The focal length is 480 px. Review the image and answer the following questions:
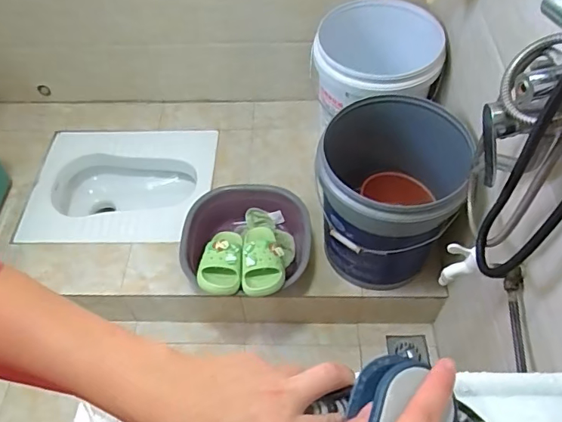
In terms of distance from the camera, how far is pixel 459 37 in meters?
1.044

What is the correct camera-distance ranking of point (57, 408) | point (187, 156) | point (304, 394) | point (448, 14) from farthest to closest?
point (187, 156), point (448, 14), point (57, 408), point (304, 394)

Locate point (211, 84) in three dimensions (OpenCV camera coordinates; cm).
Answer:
(-21.8, -39.5, 150.1)

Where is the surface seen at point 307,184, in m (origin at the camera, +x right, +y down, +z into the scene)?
(0.072, -0.072, 1.331)

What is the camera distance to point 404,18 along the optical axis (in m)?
1.141

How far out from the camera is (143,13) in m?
1.309

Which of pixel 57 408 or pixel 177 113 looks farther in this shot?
pixel 177 113

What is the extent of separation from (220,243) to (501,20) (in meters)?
0.712

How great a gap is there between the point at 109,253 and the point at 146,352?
1.080 m

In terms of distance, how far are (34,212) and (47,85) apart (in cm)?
43.6

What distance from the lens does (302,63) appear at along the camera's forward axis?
1.441 m

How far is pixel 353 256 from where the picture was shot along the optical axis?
1.033 m

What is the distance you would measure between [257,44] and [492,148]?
0.930m

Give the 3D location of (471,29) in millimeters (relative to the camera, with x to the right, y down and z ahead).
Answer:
(389, -369, 980)

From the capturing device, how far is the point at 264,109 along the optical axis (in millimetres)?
1551

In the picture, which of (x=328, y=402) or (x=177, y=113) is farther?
(x=177, y=113)

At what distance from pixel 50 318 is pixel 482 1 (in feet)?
3.130

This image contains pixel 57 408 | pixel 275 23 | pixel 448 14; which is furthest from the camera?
pixel 275 23

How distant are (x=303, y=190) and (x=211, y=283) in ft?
1.315

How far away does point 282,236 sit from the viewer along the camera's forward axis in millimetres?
1244

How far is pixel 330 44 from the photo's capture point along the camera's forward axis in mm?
1178

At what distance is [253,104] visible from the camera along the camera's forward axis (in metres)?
1.551

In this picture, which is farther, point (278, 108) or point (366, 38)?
point (278, 108)
